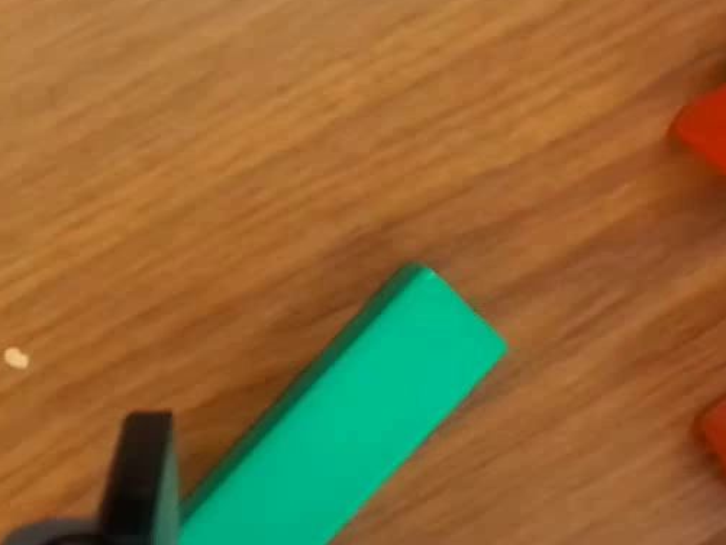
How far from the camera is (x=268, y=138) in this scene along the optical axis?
25.9cm

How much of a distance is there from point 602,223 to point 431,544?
0.096 m

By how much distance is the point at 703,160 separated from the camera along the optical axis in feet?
0.938

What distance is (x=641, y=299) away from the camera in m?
0.288

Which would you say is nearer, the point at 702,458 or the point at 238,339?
the point at 238,339

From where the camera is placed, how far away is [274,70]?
0.845ft

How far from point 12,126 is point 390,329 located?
0.101 m

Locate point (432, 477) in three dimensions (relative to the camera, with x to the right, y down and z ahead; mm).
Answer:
(18, 54, 280)

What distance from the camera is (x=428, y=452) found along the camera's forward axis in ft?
0.916

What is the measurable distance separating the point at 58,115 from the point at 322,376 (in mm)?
88

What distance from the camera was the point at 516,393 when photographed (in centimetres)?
28.3

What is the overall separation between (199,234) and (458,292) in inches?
2.70

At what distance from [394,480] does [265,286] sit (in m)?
0.062

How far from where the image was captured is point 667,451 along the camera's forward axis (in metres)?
0.296

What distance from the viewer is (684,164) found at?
0.935 feet

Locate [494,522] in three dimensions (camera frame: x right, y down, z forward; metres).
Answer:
(0.035, 0.068, 0.286)

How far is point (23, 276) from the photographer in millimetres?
249

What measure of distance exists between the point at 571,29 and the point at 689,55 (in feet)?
0.106

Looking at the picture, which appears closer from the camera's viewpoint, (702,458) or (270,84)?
(270,84)

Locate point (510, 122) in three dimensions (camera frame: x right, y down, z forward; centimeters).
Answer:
(3.7, -3.8, 27.3)
